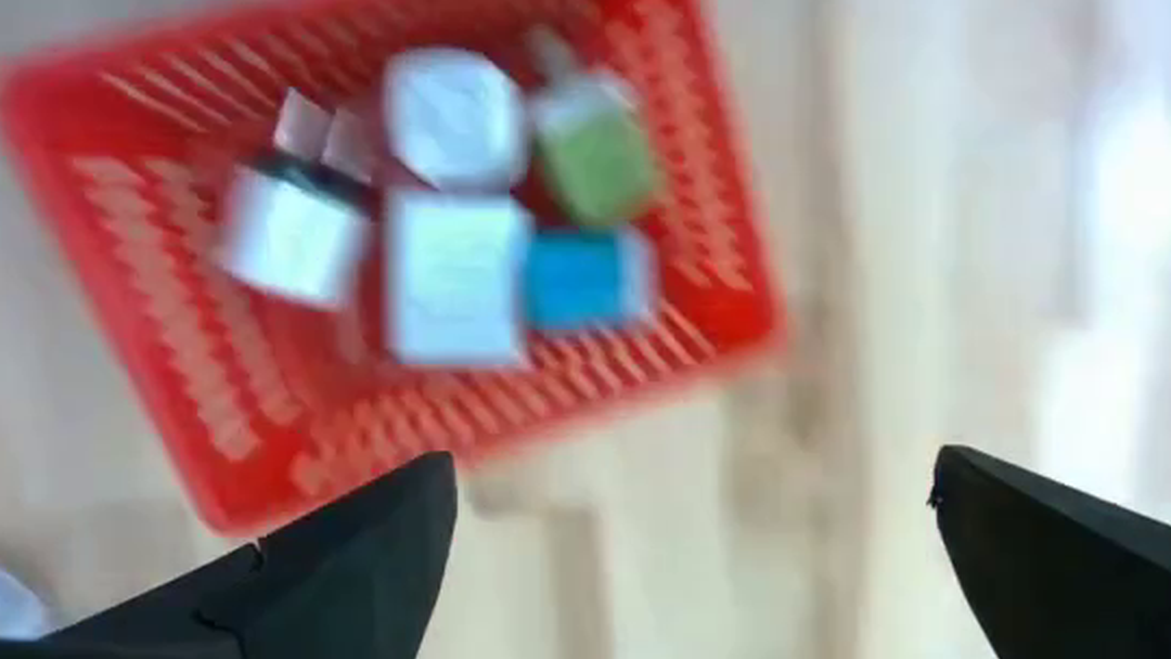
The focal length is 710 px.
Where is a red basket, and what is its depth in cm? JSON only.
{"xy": [289, 415], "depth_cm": 20.9}
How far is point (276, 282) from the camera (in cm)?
18.5
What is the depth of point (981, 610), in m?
0.096
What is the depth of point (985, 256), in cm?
25.9
